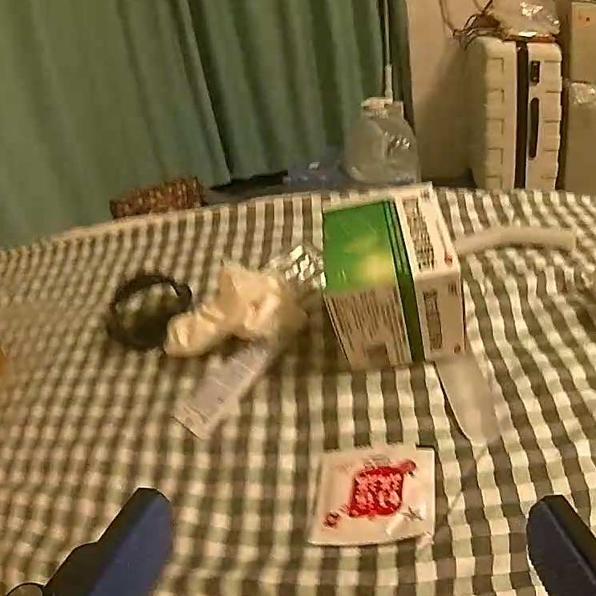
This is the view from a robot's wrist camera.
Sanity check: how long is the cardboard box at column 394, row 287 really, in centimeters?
Approximately 11.2 cm.
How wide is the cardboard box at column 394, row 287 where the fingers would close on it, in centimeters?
Looks like 7.5 cm.
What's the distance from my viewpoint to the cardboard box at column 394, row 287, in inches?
Close to 10.4 in.
